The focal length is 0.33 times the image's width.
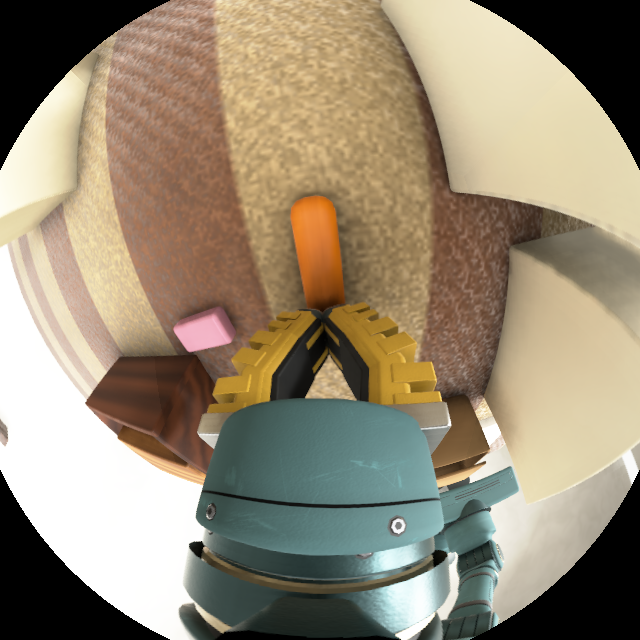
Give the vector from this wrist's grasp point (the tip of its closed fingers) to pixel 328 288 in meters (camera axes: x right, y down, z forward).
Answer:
(0.001, -0.028, -0.001)

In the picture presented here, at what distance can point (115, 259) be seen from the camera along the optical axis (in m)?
0.126

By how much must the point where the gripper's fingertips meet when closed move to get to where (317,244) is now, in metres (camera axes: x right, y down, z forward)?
(-0.005, -0.049, -0.015)

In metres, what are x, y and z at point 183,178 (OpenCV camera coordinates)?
(-0.090, -0.093, 0.098)

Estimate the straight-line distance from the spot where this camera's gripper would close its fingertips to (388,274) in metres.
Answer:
0.060

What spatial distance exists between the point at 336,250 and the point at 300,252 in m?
0.019

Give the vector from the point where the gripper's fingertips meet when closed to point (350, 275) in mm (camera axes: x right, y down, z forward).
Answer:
(16, -40, 17)

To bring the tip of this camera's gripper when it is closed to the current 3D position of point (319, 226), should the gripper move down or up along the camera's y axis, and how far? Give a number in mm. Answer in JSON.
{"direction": "up", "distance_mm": 57}

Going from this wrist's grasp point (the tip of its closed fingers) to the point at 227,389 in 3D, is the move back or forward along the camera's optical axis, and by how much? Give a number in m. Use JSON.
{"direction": "back", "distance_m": 0.045}

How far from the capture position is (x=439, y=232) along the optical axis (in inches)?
4.49

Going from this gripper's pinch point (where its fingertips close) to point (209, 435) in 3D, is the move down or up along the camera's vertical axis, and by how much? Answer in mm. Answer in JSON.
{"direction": "down", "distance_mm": 26}

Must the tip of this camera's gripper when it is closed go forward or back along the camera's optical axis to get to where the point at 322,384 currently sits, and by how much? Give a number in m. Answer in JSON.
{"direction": "forward", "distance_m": 0.076}

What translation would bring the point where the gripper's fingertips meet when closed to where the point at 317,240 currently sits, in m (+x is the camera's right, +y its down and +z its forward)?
(-0.005, -0.051, -0.016)

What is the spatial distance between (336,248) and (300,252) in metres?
0.019

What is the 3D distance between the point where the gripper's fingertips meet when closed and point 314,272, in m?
0.037

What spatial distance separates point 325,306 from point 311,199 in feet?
0.196

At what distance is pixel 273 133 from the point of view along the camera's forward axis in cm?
8.6

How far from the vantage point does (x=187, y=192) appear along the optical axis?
4.07 inches

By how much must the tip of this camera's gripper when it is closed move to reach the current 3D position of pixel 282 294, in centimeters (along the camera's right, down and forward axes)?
(-2.9, -2.8, 2.6)

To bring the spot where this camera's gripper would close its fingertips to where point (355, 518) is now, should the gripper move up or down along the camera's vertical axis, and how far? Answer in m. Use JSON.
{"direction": "down", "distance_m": 0.021}
